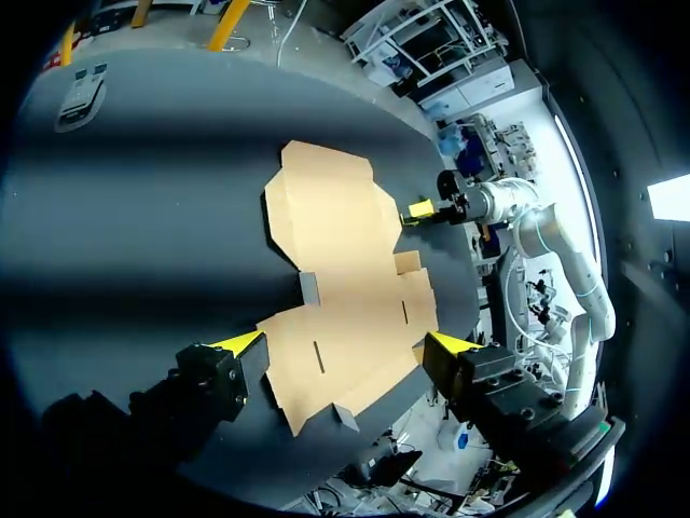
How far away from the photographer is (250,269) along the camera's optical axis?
0.224 meters

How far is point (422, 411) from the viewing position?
1604 mm

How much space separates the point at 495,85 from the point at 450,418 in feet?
16.549

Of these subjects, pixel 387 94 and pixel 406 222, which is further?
pixel 387 94

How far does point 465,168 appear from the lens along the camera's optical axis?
12.295 feet

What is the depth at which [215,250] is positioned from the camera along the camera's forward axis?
0.201 metres

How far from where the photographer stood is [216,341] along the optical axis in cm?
18.1

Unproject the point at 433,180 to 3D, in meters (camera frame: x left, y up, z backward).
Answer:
(-0.263, 0.218, -0.628)

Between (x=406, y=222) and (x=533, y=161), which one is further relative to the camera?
(x=533, y=161)

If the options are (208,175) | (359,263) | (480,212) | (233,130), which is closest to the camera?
(208,175)

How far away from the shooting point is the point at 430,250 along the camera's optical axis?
1.647ft

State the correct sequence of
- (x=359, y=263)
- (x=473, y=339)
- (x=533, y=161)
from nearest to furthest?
1. (x=359, y=263)
2. (x=473, y=339)
3. (x=533, y=161)

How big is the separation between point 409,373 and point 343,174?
1.208ft

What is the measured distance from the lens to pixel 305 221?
28.1cm

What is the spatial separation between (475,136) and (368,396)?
186.56 inches

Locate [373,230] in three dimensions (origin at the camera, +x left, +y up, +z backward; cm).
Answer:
(-4.3, 3.7, -36.8)

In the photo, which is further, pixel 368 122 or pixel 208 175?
pixel 368 122

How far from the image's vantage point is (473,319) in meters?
0.648

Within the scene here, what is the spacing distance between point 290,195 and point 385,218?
0.609 feet

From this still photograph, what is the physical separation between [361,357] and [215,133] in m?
0.354

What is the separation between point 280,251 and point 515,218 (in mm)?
499

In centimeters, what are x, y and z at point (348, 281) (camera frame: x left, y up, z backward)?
(-0.3, -3.8, -31.0)

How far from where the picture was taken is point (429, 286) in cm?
42.7
